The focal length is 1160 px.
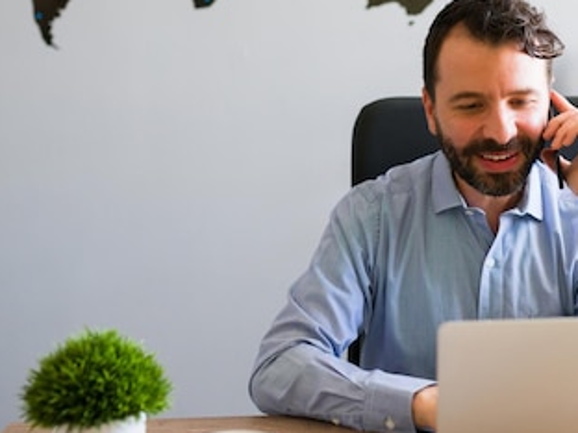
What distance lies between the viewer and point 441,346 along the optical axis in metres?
1.01

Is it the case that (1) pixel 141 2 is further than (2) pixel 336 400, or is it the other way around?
(1) pixel 141 2

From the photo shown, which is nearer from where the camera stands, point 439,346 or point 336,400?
point 439,346

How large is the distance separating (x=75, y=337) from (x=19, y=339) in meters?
1.70

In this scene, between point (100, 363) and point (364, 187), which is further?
point (364, 187)

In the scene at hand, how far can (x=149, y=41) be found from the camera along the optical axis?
8.87 ft

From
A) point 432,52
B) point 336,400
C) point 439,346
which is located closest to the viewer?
point 439,346

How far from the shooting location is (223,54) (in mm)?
2704

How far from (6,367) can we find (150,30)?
86 cm

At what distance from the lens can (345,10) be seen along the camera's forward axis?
2679mm

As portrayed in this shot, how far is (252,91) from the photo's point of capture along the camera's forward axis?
2714 millimetres

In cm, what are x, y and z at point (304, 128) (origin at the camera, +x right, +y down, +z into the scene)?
(4, -21, 272)

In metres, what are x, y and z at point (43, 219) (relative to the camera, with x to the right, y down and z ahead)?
(-0.57, 0.01, 2.77)

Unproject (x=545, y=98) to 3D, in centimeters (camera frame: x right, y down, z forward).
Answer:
(36, -17, 162)

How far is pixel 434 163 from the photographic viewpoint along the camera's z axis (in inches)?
66.5

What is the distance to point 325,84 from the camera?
8.87ft

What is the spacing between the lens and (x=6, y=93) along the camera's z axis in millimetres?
2727

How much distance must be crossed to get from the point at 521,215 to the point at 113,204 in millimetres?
1336

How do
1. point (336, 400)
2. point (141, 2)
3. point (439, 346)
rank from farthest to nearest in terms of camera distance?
point (141, 2) → point (336, 400) → point (439, 346)

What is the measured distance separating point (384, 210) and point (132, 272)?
123 cm

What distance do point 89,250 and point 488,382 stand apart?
188 cm

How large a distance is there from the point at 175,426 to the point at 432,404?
31 cm

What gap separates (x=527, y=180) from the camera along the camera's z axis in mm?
1649
